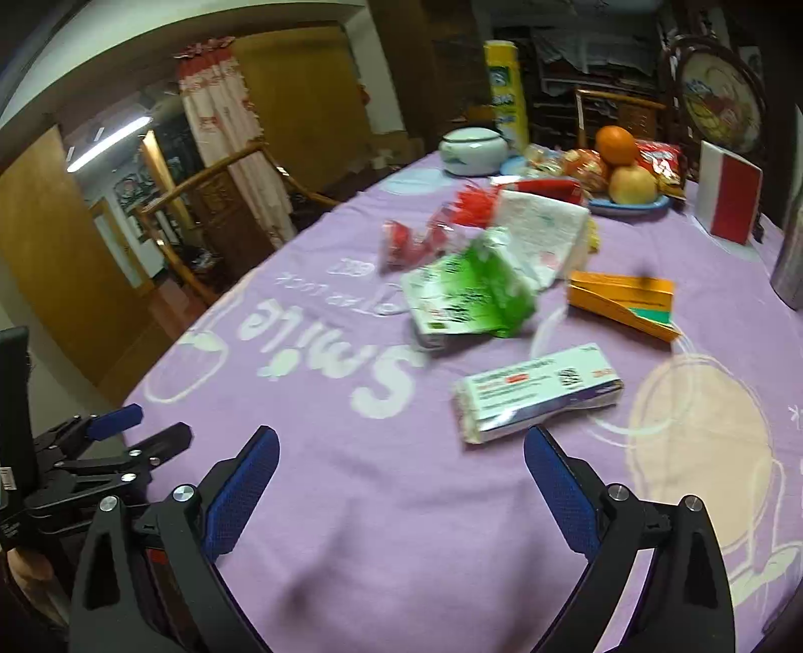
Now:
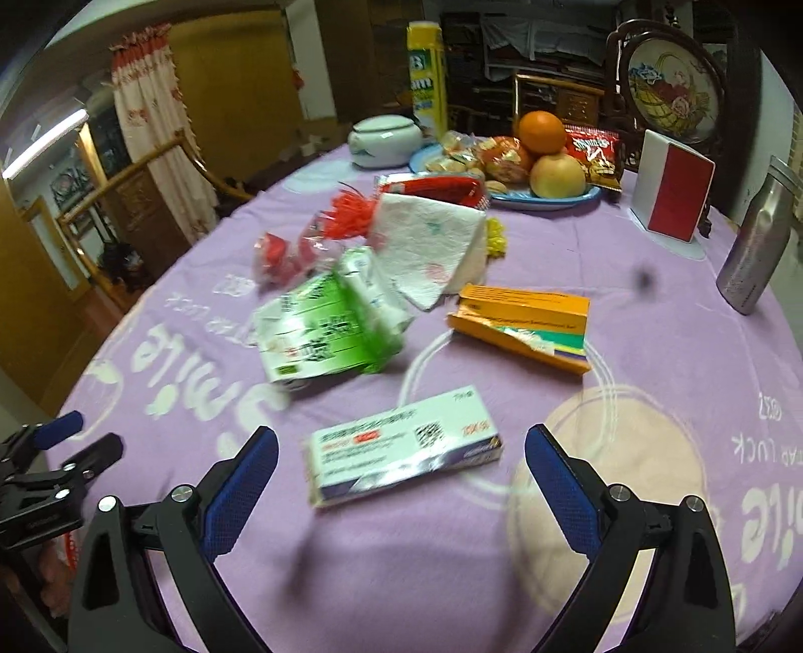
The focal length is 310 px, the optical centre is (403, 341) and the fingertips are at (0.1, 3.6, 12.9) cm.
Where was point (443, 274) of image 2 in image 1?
[555, 260]
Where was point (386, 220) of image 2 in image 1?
[506, 213]
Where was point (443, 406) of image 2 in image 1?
[575, 356]
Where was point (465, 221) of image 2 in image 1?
[574, 216]
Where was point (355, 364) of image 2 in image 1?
[491, 328]
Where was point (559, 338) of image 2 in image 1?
[650, 315]
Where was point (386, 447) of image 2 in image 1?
[534, 386]
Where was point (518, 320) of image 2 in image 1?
[619, 299]
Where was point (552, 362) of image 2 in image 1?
[649, 330]
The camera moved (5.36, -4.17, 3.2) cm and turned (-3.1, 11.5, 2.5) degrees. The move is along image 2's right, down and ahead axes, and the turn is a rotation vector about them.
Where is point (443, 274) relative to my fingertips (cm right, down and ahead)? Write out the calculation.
Same point in image 1: (555, 260)
Lens distortion: too large to triangulate
Depth by eye ≈ 24.7 cm
Right of the camera ≈ 3.3 cm
Down from the camera ≈ -5.5 cm
From the fingertips = (right, down, depth) - fingertips = (3.3, -5.5, 24.7) - (0.1, 3.6, 12.9) = (3.2, -9.1, 11.8) cm
Is that point where the fingertips would close? no
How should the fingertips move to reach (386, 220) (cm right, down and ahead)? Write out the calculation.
Same point in image 1: (506, 213)
Lens distortion: too large to triangulate
Depth by eye ≈ 25.4 cm
Right of the camera ≈ -1.5 cm
Down from the camera ≈ -10.6 cm
From the fingertips = (right, down, depth) - fingertips = (-1.5, -10.6, 25.4) - (0.1, 3.6, 12.9) = (-1.6, -14.2, 12.5) cm
Is that point where the fingertips would close? no
